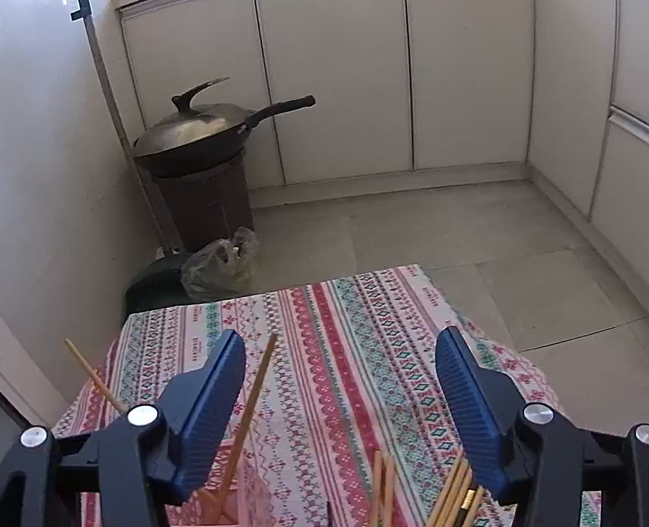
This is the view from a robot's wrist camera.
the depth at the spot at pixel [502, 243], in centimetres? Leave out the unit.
99.5
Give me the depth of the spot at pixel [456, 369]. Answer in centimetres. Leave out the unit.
10.1
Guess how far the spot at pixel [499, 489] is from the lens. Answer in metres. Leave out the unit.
0.065
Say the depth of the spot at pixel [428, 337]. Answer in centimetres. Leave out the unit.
45.2
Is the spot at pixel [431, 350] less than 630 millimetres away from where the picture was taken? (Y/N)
Y
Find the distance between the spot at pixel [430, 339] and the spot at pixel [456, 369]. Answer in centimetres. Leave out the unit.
36.5
